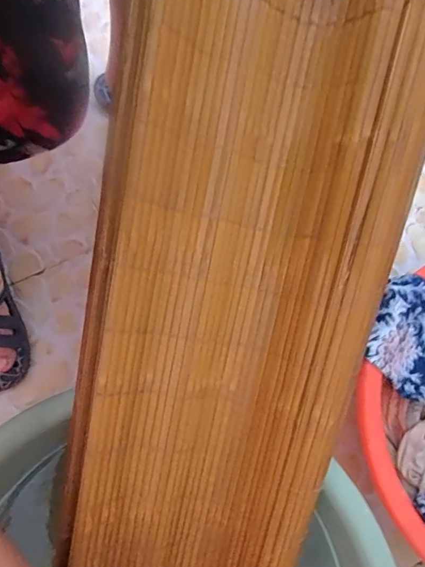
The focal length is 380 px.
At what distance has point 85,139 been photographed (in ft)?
2.21

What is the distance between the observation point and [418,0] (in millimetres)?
258

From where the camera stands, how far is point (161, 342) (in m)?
0.31

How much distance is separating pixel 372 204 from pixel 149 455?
0.884 feet

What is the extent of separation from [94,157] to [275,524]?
1.990 ft

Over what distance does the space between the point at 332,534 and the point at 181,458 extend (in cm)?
17.7

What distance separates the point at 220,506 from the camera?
32.9 cm

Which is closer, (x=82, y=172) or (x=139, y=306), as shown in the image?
(x=139, y=306)

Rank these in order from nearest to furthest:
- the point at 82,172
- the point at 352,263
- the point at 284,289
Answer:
the point at 352,263
the point at 284,289
the point at 82,172

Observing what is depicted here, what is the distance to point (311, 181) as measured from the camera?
300 mm

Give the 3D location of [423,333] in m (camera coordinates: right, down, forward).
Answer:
(0.247, 0.065, 0.431)

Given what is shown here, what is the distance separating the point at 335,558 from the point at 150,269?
33.8 centimetres

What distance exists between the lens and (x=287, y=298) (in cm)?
30.7

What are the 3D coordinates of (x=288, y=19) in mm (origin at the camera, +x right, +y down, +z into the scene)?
(57, -189, 302)

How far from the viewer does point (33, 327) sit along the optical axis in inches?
22.01

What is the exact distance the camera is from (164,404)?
0.32 metres

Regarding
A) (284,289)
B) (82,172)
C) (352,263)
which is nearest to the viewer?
(352,263)

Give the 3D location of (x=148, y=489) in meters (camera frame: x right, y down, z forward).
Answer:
(-0.057, 0.188, 0.322)

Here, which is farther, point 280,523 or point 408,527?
point 408,527

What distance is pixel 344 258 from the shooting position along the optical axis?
27.7 cm

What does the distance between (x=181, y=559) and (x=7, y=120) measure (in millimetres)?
488

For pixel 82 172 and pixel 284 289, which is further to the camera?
pixel 82 172

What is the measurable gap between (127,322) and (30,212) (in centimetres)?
42.5
